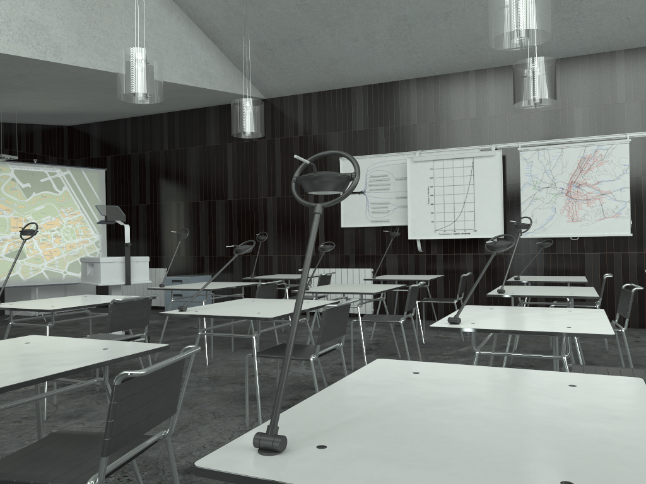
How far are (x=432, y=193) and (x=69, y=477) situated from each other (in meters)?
6.20

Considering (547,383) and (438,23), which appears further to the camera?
(438,23)

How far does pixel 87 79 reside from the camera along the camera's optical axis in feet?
19.4

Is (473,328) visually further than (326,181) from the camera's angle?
Yes

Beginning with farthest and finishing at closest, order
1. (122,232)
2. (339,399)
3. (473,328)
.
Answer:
(122,232) → (473,328) → (339,399)

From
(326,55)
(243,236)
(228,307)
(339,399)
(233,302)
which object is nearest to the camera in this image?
(339,399)

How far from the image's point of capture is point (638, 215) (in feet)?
21.1

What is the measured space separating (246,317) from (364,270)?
500 centimetres

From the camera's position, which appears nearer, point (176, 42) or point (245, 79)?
point (176, 42)

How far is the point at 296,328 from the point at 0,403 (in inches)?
138

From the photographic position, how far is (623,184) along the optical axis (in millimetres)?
6395

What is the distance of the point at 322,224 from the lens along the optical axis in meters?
8.03

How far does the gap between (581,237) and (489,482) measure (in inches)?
257

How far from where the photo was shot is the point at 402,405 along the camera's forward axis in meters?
1.19

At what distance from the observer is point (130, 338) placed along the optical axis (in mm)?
3671

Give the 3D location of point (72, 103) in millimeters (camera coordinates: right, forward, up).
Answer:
(-3351, 7475, 1850)

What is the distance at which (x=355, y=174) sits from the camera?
3.66 feet

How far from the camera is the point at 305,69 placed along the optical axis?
7.62 m

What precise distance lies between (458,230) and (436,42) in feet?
7.62

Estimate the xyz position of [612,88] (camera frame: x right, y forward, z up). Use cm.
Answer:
(341, 659, 181)

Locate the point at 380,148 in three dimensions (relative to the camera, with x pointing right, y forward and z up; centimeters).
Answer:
(79, 771, 129)

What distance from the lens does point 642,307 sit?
642 centimetres

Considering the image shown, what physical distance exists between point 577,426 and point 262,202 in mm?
7575
